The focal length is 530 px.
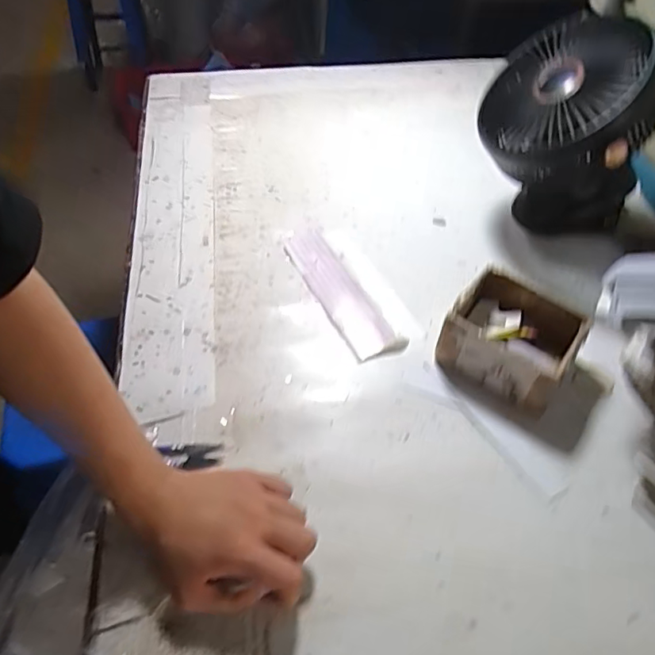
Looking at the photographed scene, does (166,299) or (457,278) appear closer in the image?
(166,299)

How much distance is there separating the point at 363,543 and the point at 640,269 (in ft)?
1.11

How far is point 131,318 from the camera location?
0.60 meters

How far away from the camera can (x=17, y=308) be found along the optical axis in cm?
35.9

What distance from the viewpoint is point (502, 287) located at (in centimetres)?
58.6

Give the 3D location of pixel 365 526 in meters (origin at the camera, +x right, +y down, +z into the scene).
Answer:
(0.033, 0.172, 0.460)

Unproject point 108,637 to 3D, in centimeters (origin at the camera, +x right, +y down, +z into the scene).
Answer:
(-16.1, 22.7, 39.1)

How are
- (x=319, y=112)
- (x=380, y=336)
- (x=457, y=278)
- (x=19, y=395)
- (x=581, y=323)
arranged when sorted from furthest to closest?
(x=319, y=112) → (x=457, y=278) → (x=380, y=336) → (x=581, y=323) → (x=19, y=395)

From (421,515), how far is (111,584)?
257 millimetres

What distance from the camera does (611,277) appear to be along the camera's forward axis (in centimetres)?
48.6

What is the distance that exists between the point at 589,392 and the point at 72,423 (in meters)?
0.49

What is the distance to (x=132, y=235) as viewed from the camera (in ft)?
2.28

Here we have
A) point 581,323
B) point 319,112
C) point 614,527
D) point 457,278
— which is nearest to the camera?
point 614,527

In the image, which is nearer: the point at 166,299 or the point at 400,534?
the point at 400,534

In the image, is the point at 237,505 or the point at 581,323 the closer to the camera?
the point at 237,505

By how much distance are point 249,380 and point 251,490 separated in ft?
0.46

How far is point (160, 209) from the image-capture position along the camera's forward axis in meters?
0.74

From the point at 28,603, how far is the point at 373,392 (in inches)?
16.37

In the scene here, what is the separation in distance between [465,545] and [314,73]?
0.89 meters

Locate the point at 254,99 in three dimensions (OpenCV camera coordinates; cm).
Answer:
(-13.2, -41.5, 97.0)

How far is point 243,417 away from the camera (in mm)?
520

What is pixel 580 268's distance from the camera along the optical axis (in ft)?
2.22

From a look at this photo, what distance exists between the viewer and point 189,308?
61.3 cm
